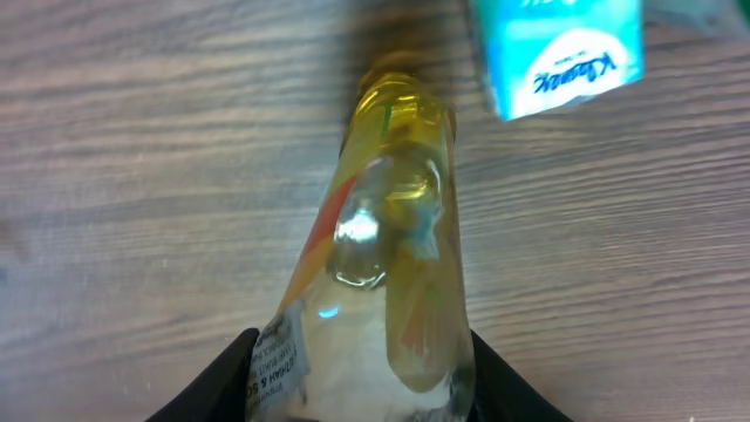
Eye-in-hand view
Estimate how much forward motion is left before the fingertips draw level with the teal packet at (560, 54). Measure in m. Tell me briefly.
Answer: 0.074 m ahead.
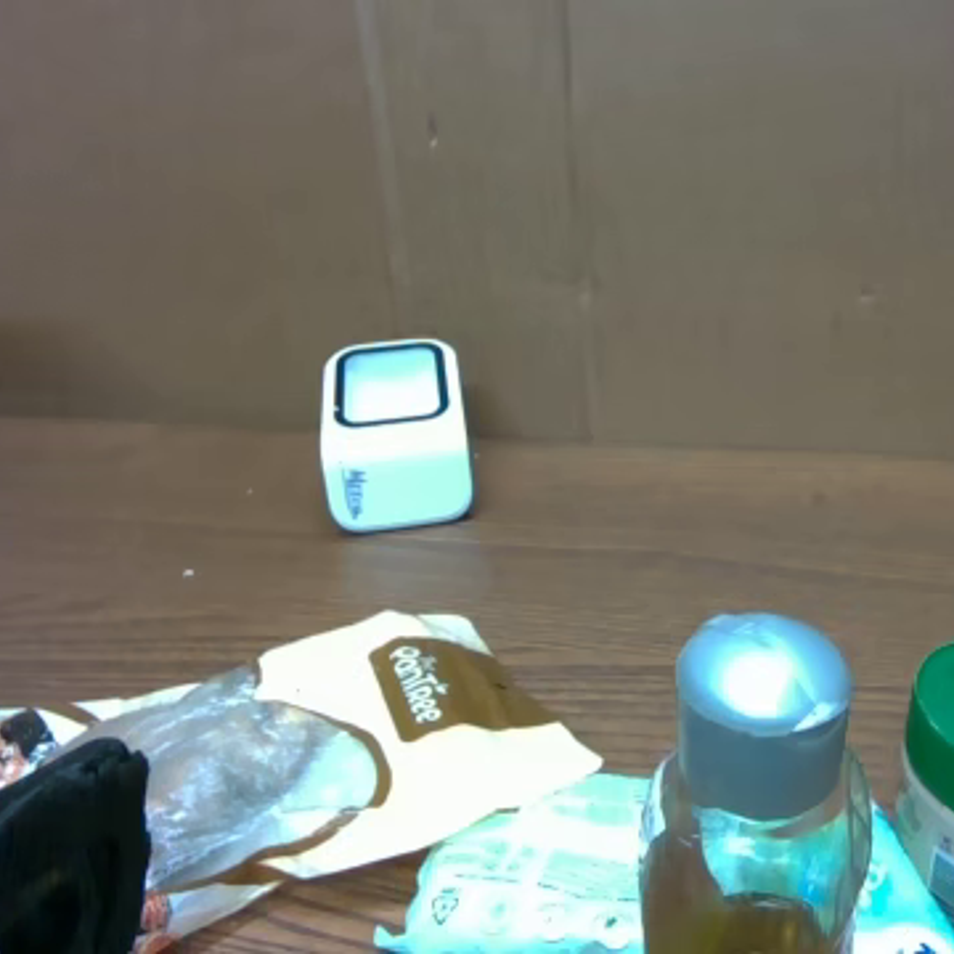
Estimate how much forward motion is left before the fingertips draw level with the bottle at (756, 817). Measure in m. Tell me briefly.
Answer: 0.038 m ahead.
